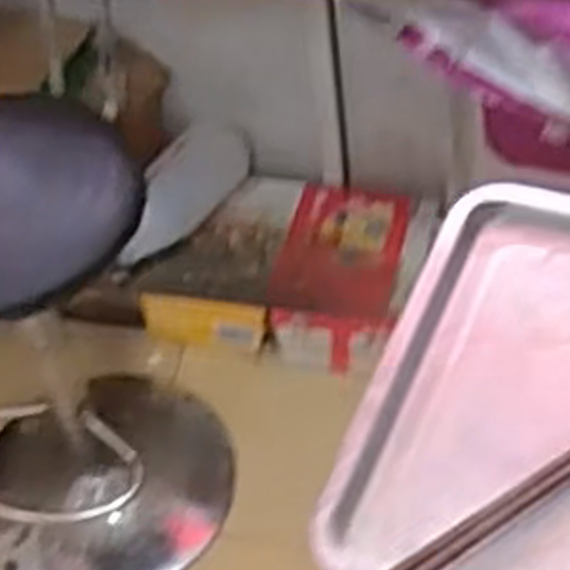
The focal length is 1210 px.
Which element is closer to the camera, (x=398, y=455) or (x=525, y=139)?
(x=398, y=455)

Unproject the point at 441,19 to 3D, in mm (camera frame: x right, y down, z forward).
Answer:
(172, -291, 1327)

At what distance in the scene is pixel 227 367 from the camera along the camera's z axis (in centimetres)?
177.1

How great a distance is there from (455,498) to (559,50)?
69.2 centimetres

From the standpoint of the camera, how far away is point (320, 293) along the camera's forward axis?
1.74 metres

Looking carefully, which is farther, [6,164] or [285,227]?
[285,227]

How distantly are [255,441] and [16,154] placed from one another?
652mm

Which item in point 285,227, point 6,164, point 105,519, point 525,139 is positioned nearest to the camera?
point 6,164

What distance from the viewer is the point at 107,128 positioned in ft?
4.39

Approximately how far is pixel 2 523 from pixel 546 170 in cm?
84.5

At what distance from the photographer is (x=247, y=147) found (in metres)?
1.86

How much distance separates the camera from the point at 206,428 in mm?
1679

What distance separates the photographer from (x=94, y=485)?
1.59m

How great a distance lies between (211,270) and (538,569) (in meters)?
1.11

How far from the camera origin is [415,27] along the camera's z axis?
1.34 m

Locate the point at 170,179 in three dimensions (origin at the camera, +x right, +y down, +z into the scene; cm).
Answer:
(-16.4, -15.1, 174.8)

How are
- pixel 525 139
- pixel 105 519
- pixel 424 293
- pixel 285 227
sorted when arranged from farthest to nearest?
pixel 285 227, pixel 105 519, pixel 525 139, pixel 424 293

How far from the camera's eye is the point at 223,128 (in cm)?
178.8

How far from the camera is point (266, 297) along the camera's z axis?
5.771 ft

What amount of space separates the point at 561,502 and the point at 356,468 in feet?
0.42

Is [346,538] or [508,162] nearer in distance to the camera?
[346,538]

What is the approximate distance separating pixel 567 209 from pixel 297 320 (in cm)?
89.1

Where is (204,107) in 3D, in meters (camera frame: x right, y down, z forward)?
(-0.115, -0.254, 1.748)
